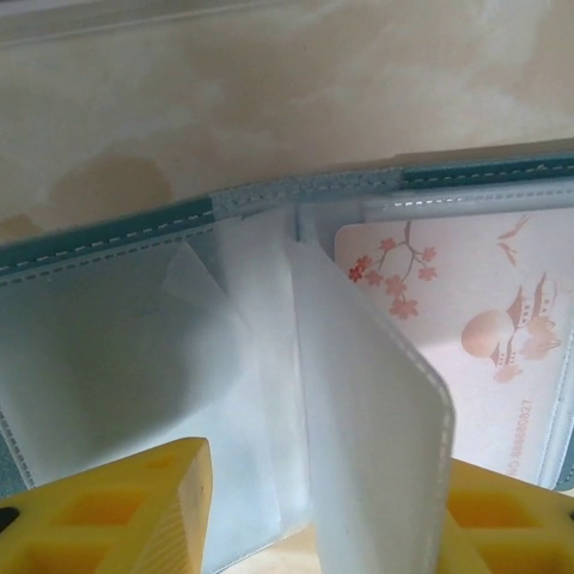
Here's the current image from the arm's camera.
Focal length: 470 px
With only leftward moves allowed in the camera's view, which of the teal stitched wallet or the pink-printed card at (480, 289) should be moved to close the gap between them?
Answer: the pink-printed card
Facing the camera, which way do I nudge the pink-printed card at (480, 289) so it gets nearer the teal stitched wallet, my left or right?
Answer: right
